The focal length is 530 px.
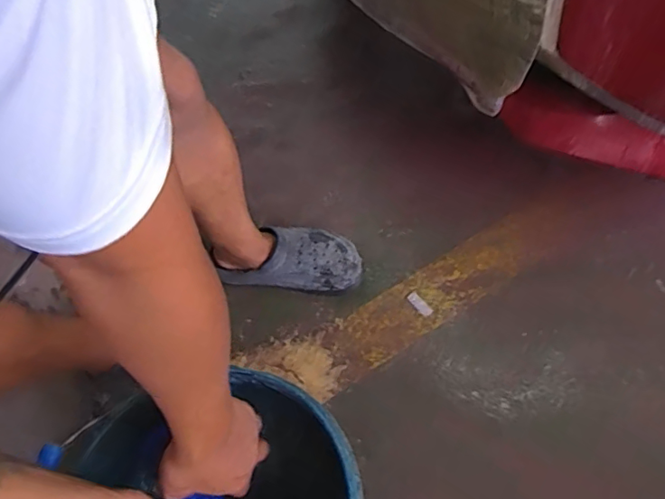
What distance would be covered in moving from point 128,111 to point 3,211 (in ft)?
0.223

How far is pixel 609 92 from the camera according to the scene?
663 millimetres

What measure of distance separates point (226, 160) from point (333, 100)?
0.515 m

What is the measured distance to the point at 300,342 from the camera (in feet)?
3.156

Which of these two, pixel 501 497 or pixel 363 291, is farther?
pixel 363 291

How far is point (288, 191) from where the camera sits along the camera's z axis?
1.117 metres

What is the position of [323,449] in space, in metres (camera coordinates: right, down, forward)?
(-0.011, 0.247, 0.659)

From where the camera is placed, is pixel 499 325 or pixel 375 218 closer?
pixel 499 325

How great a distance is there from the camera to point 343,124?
3.850 ft

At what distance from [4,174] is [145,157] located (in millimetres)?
54

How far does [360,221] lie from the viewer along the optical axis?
103.9 centimetres

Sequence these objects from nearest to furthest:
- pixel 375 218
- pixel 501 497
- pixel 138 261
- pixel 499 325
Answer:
pixel 138 261 → pixel 501 497 → pixel 499 325 → pixel 375 218

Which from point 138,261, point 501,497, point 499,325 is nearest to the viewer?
point 138,261

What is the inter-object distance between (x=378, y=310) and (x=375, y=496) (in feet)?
1.007

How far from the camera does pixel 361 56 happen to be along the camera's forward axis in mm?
1244

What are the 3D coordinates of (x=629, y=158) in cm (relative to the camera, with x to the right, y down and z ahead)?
(42.6, -13.1, 73.1)

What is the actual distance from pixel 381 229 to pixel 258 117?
16.08 inches

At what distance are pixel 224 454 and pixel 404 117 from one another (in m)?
0.837

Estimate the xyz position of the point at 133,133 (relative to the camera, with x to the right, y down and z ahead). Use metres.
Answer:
(-0.086, -0.050, 0.238)

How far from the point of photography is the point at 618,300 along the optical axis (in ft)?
2.980

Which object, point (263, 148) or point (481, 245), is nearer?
point (481, 245)

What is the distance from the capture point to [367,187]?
42.66 inches

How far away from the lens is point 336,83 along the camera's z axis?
4.037 ft
